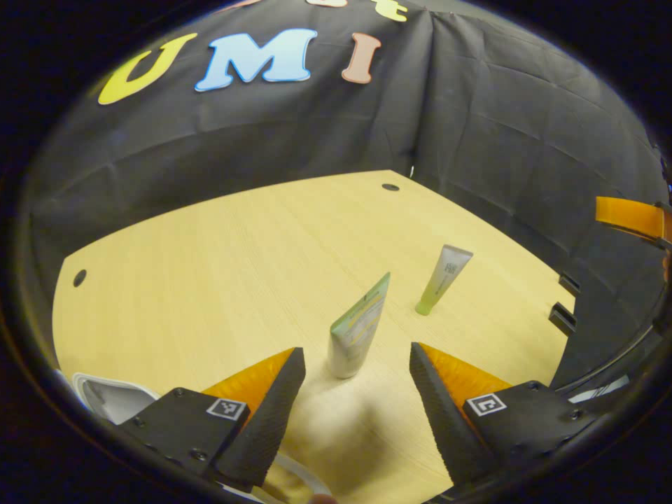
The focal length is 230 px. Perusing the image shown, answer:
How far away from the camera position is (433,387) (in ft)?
0.29

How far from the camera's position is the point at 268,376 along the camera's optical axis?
0.10 metres

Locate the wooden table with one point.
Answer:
(220, 279)

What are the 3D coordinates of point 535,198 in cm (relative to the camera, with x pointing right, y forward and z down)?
(66.2, 50.5, -21.3)

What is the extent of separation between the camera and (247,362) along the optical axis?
0.22 meters

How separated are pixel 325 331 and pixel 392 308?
98 millimetres

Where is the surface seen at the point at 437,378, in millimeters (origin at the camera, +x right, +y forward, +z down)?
(54, 94, 78)

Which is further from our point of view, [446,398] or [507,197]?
[507,197]

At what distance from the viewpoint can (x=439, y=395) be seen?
0.258 feet

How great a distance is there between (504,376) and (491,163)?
2.561 ft

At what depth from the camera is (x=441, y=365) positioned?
0.352 feet

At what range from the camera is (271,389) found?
9.1cm

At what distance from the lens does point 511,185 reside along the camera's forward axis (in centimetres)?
57.2

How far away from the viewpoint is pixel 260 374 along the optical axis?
10.4 centimetres

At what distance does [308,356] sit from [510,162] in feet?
2.86

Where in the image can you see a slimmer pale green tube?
(443, 278)

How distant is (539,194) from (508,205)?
13.4cm

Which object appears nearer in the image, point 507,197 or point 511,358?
point 511,358
